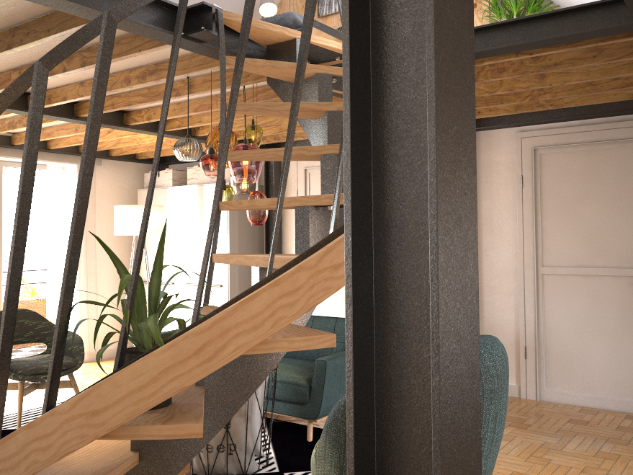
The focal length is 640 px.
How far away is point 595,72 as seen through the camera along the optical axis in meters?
3.97

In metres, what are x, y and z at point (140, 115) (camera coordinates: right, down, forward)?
(-1.48, -1.02, 5.33)

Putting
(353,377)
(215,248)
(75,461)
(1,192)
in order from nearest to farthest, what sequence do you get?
(353,377)
(75,461)
(215,248)
(1,192)

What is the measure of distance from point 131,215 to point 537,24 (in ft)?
12.9

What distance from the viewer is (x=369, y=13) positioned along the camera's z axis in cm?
91

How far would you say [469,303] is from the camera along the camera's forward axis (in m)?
0.87

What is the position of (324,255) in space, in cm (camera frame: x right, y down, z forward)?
(2, 5, 191)

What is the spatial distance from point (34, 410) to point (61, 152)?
113 inches

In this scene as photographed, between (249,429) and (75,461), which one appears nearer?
(75,461)

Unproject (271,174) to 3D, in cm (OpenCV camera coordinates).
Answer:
(-51, -71, 709)

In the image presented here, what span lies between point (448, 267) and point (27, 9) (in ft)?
9.53

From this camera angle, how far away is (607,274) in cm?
514

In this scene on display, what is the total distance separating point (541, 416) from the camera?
4976 millimetres

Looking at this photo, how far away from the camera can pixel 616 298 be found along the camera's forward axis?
16.8 feet

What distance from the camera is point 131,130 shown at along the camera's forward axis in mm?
5515

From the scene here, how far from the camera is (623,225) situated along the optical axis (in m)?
5.08

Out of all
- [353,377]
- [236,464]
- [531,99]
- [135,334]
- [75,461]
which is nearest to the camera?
[353,377]

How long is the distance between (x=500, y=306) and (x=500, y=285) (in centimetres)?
19

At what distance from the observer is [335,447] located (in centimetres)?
266

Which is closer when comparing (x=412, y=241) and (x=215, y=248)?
(x=412, y=241)

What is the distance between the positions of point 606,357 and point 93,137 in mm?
4631

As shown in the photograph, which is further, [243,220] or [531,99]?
[243,220]

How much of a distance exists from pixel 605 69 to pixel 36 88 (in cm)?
339
